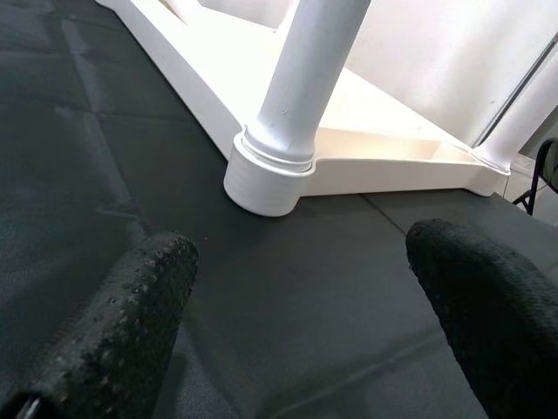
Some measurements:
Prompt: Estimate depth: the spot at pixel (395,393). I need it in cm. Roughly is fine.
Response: 17 centimeters

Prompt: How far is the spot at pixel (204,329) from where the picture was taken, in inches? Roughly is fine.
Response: 6 inches

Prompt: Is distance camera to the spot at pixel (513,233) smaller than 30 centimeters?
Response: No

